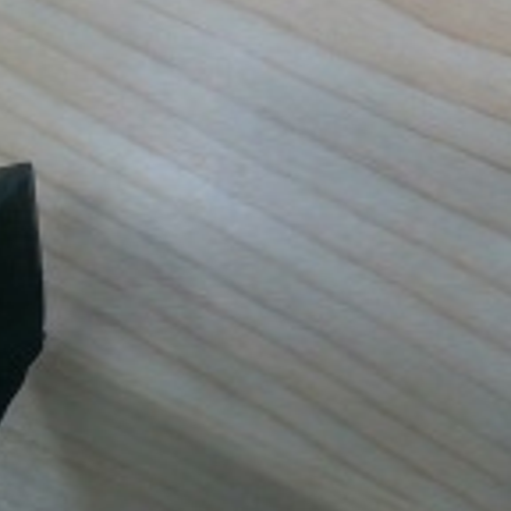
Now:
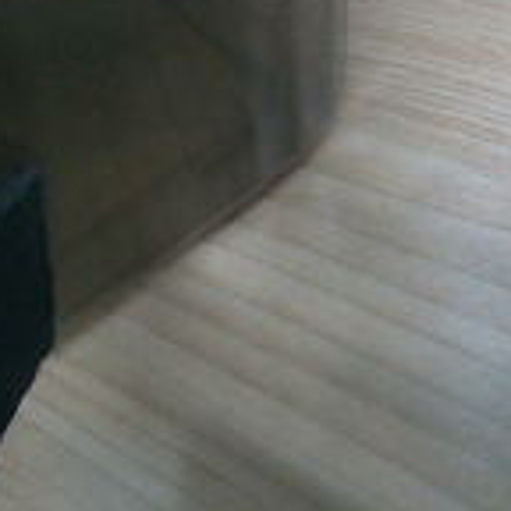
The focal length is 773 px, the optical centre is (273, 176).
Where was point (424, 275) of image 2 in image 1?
out of view
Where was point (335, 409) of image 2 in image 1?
out of view
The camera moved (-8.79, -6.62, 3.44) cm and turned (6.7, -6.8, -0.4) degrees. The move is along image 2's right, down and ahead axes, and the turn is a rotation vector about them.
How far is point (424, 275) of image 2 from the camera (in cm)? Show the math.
Match in image 1: out of view, so can't triangulate
Depth: about 13.6 cm
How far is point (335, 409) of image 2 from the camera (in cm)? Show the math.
Match in image 1: out of view, so can't triangulate
Depth: about 12.4 cm
